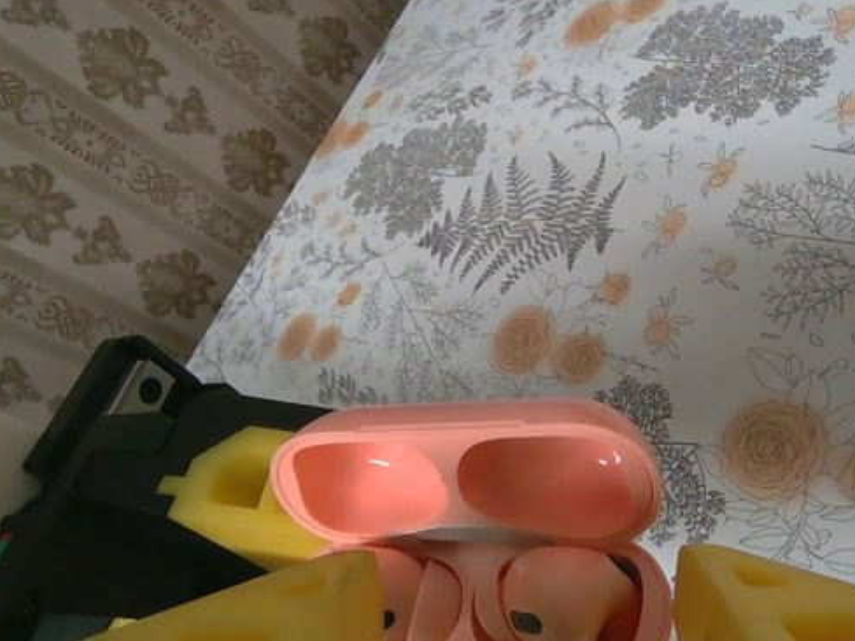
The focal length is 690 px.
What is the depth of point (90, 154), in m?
0.583
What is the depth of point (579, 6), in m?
0.488
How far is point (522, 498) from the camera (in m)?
0.100
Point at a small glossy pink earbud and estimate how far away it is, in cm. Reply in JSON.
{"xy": [559, 591], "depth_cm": 9.1}
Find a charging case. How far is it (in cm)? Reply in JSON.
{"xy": [458, 486], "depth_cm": 10.0}
